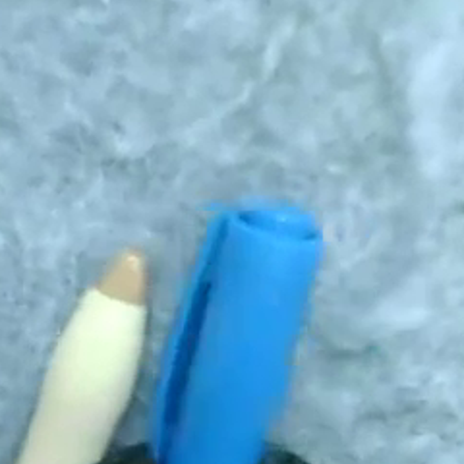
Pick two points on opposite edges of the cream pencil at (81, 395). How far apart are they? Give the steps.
True size ≈ 1.1 cm
Edges: (43, 382), (124, 410)
Size in pixels = √((124 − 43)² + (410 − 382)²) = 86 px
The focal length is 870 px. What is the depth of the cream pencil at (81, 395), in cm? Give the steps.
Distance from the camera = focal length × true size ÷ size in pixels = 870 × 1.1 ÷ 86 = 11.1 cm
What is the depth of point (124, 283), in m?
0.11
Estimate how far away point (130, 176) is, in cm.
10.5
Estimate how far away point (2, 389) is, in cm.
11.6
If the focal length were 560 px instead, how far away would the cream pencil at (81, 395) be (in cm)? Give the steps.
Distance from the camera = focal length × true size ÷ size in pixels = 560 × 1.1 ÷ 86 = 7.2 cm
